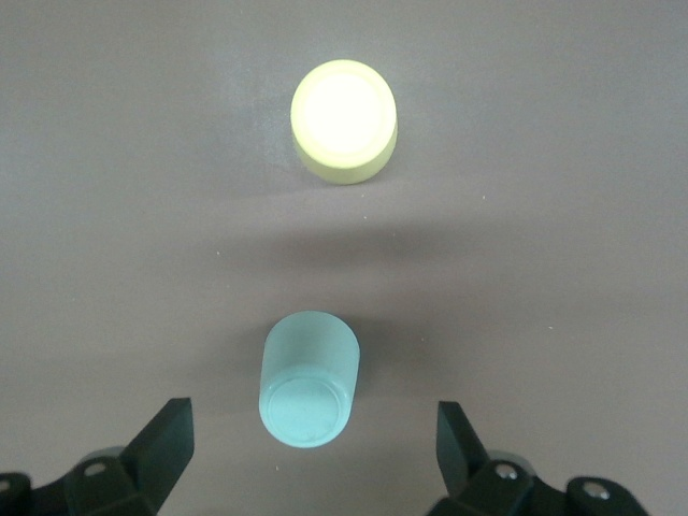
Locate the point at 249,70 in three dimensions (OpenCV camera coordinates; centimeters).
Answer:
(-6.8, -13.3, 29.0)

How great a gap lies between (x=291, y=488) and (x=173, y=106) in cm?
32.0

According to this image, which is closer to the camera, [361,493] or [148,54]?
[148,54]

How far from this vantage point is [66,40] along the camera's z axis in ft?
0.938

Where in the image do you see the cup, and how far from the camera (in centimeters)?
(309,376), 25.0 centimeters

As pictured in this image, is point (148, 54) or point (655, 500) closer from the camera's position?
point (148, 54)

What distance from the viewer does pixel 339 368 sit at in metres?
0.264

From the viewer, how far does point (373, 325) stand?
32.6 cm

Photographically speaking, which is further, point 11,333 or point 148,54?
point 11,333

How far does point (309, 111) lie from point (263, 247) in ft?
0.410

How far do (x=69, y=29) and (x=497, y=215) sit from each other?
0.329 m

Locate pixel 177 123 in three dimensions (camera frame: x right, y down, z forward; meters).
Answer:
(-0.121, -0.098, 0.296)

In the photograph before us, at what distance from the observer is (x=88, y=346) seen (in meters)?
0.329

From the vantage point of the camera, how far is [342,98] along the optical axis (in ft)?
0.714

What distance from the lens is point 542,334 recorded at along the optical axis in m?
0.327

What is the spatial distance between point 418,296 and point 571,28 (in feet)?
0.707

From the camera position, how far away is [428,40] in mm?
286

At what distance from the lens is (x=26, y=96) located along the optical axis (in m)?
0.293
